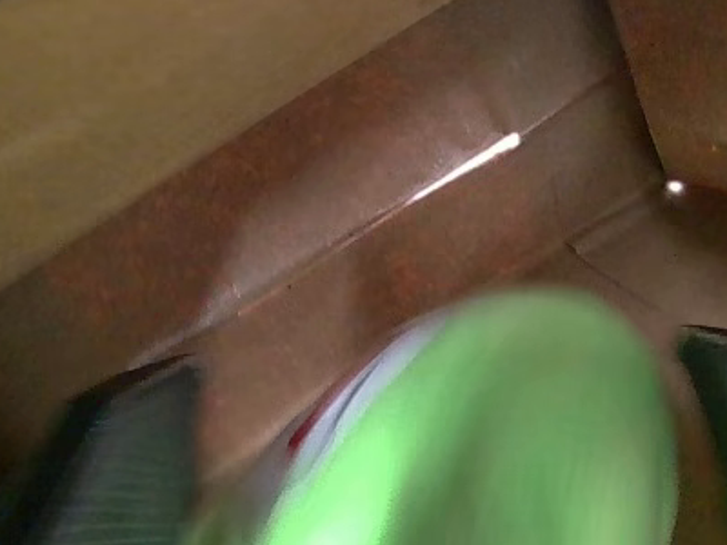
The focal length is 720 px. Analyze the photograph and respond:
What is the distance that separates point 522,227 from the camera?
219 millimetres

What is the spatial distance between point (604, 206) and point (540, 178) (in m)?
0.022

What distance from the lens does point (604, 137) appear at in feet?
0.720

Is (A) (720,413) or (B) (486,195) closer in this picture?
(A) (720,413)

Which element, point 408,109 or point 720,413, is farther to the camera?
point 408,109

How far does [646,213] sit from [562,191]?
2.5cm

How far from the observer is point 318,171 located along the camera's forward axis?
0.209 metres

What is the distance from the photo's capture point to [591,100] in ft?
0.716

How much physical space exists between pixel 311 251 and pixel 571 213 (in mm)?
80

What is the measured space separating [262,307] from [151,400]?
0.406 ft

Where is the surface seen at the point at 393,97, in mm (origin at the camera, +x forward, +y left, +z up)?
(208, -9, 50)

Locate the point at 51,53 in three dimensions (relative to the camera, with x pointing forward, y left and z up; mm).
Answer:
(78, 33, 23)

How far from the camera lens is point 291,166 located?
0.207 meters

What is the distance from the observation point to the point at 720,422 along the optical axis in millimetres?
91

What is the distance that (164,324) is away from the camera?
20.7cm

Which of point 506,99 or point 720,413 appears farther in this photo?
point 506,99

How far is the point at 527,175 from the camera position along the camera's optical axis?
218mm
